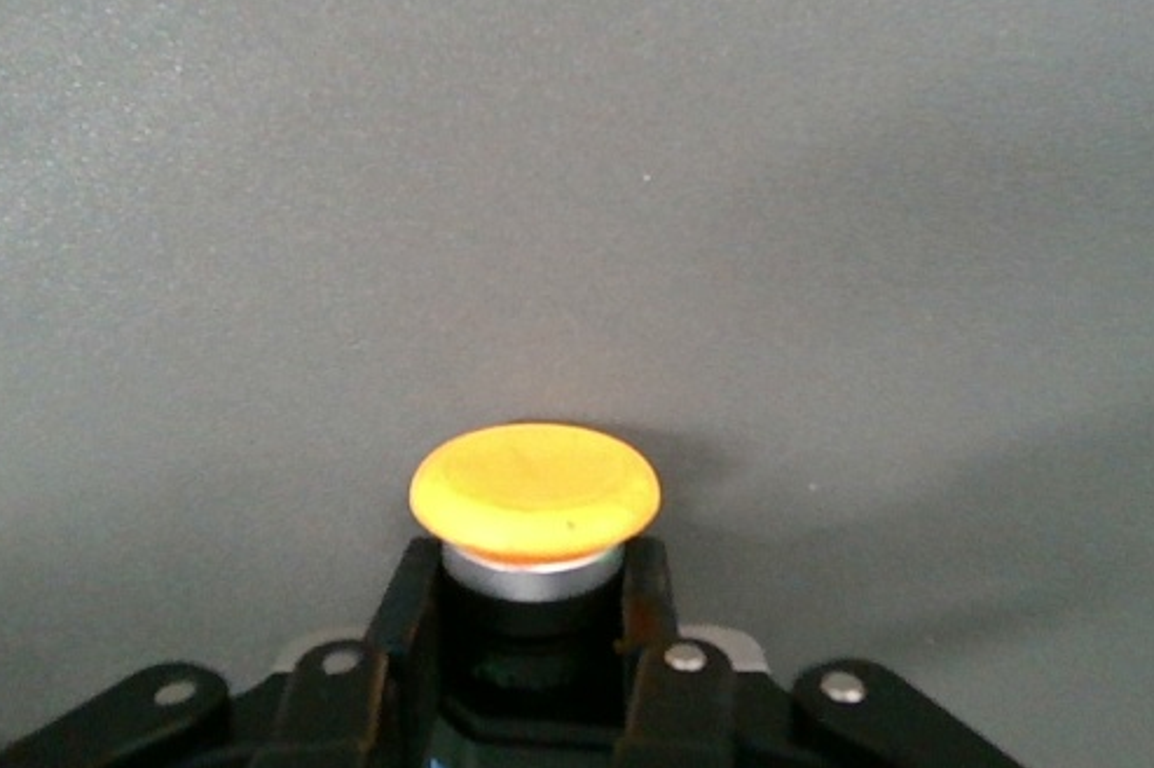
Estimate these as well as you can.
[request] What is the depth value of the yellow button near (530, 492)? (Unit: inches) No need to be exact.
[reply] about 6in
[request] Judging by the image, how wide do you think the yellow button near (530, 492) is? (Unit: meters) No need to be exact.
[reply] about 0.04m
